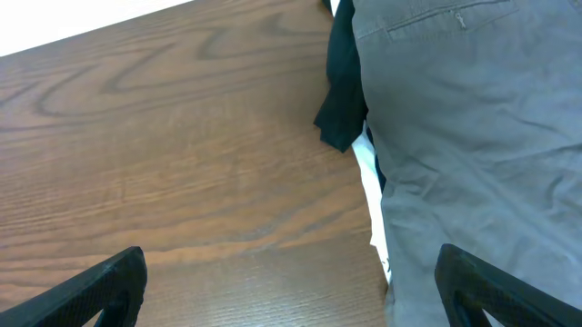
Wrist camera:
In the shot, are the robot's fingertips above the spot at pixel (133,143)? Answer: No.
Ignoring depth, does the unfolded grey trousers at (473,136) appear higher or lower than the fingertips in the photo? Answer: In the photo, the unfolded grey trousers at (473,136) appears higher than the fingertips.
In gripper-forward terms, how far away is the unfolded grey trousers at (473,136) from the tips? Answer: Something like 6.9 in.
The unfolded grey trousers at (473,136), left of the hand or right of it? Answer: Looks like right.
